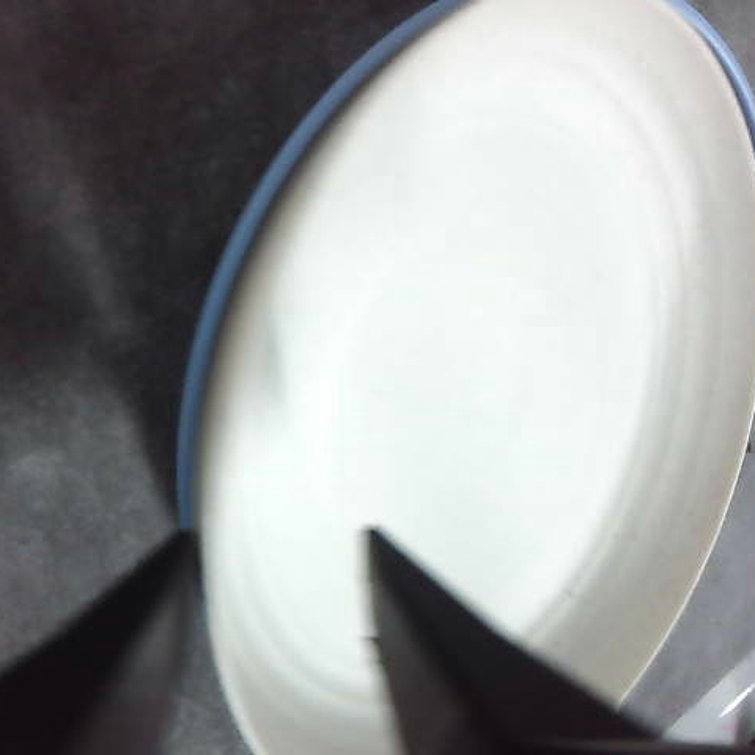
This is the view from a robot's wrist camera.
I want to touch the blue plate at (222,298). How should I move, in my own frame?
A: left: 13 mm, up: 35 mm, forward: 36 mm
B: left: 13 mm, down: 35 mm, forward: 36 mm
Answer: A
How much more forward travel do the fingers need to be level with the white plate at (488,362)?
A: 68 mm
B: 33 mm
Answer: A
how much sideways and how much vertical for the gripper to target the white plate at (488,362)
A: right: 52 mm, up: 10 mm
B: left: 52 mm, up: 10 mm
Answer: A
